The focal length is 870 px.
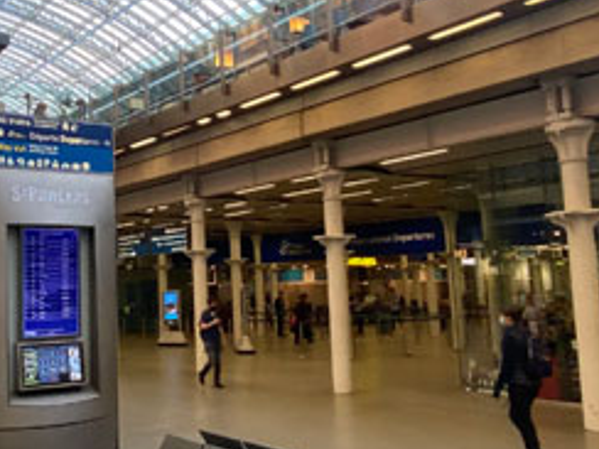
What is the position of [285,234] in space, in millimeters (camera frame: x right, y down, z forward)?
(-797, 391, 39516)

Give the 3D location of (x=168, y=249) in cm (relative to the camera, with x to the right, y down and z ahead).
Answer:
(-375, 67, 2403)

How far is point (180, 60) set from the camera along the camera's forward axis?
18.0 metres

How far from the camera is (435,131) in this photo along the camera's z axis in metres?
15.0

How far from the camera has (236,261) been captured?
1035 inches

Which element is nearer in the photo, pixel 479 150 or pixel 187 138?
pixel 479 150

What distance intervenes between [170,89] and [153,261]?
2532cm

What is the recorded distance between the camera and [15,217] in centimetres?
946

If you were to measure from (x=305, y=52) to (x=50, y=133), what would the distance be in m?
5.93

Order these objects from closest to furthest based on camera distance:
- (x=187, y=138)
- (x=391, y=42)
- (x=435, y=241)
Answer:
(x=391, y=42) → (x=187, y=138) → (x=435, y=241)

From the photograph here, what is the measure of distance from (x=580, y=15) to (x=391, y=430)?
5.98 m

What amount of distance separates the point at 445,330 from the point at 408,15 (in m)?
26.0

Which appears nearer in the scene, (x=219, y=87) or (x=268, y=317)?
(x=219, y=87)

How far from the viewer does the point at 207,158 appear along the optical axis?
62.8 ft

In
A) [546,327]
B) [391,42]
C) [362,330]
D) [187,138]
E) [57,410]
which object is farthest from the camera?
[362,330]

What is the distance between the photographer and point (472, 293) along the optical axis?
32.4m

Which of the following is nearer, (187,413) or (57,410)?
(57,410)

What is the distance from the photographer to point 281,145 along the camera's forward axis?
17689 millimetres

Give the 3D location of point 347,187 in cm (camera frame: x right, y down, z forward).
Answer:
(115, -102, 2362)

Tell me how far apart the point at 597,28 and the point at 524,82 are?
1.62 metres

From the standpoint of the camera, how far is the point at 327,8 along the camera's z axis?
14056 millimetres

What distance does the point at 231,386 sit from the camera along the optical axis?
58.4 ft

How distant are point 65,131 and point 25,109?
4058 millimetres
